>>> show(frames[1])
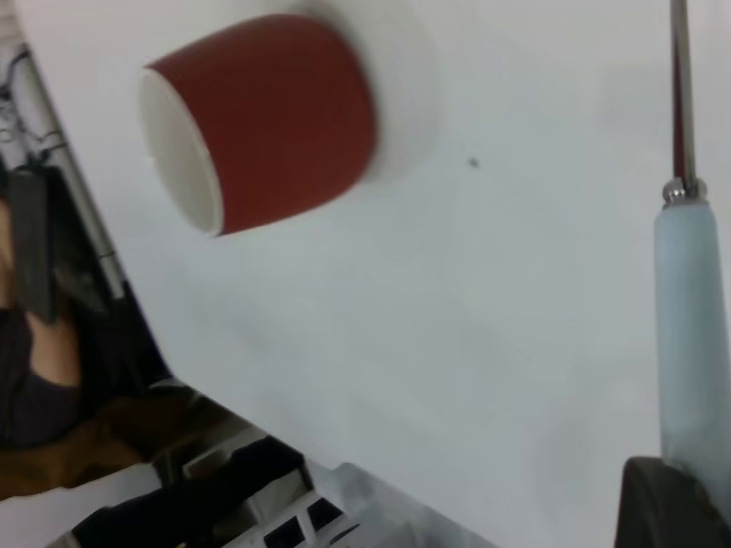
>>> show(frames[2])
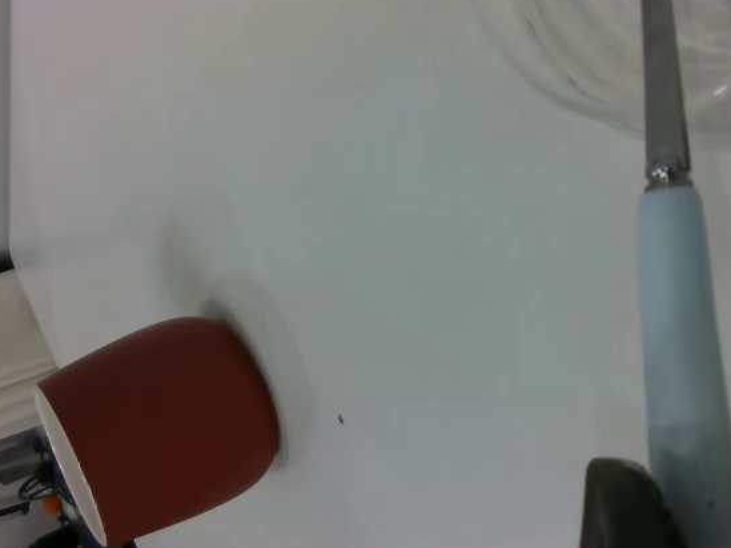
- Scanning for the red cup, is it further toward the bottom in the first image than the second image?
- no
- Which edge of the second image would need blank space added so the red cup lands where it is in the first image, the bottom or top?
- bottom
